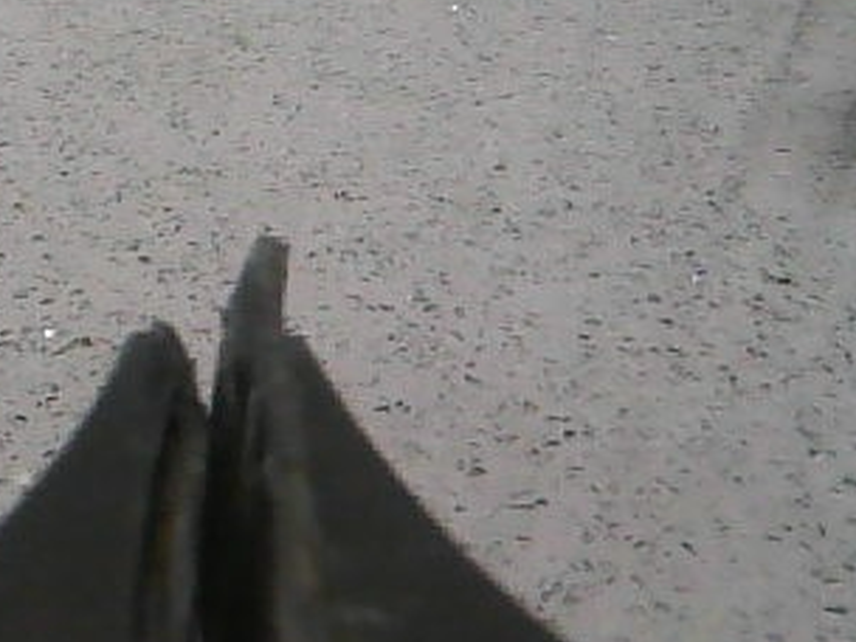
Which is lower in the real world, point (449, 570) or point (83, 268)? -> It's point (83, 268).
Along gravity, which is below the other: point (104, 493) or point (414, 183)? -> Point (414, 183) is lower.
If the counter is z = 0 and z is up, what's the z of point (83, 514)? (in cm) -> Its height is 9.4 centimeters.
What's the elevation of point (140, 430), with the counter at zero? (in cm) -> It's 9.0 centimeters up.
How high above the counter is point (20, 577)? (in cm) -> It's 9.7 centimeters up.
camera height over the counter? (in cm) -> It's 15.3 centimeters up.
